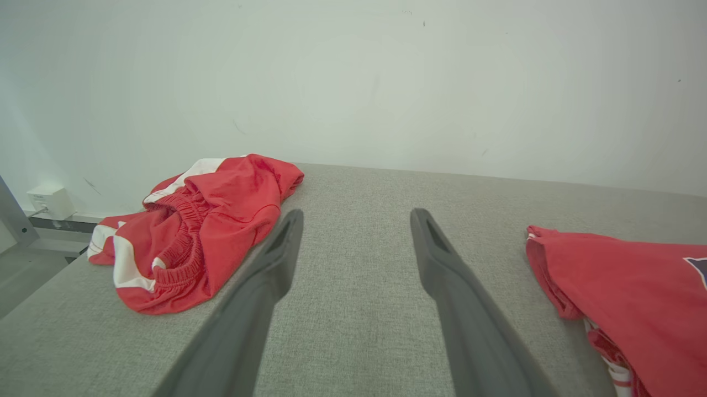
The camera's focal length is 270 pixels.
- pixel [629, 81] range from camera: 527 millimeters
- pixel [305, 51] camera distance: 539 millimeters
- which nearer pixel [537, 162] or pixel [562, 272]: pixel [562, 272]
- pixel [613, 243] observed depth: 260 millimeters
